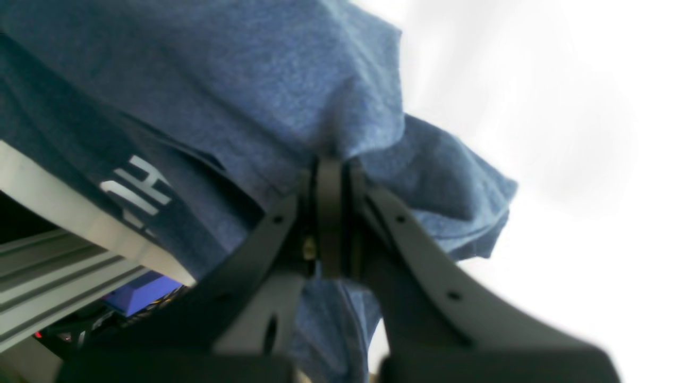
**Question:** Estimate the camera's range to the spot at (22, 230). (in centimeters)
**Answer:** ~28.1 cm.

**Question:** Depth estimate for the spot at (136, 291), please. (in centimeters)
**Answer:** ~34.9 cm.

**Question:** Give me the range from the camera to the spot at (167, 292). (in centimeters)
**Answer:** ~40.7 cm.

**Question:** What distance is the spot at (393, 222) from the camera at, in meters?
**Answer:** ~0.082 m.

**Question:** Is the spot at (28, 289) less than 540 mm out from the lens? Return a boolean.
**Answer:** True

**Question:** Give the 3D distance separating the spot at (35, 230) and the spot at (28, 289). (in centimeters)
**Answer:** ~8.8 cm.

